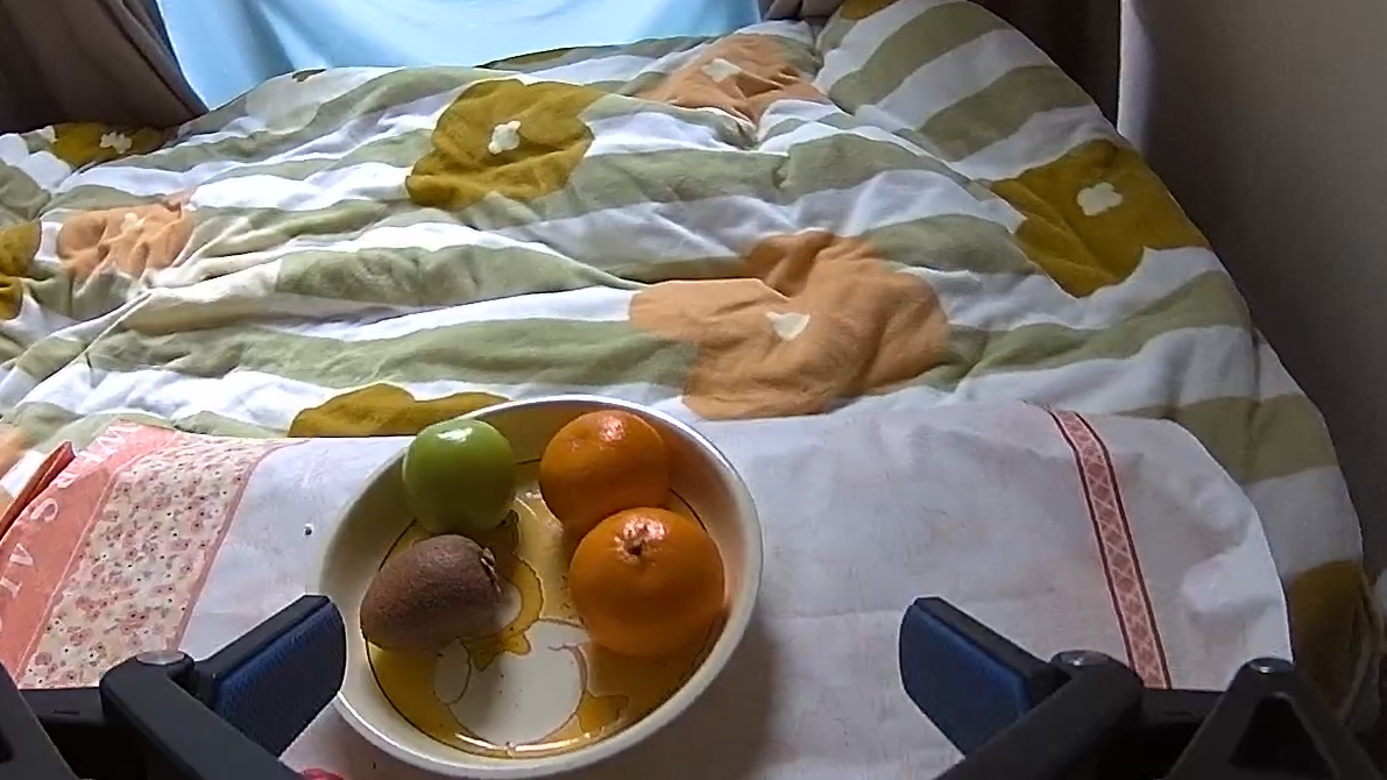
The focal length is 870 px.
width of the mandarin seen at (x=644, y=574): 0.06 metres
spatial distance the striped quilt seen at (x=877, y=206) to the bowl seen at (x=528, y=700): 0.65 metres
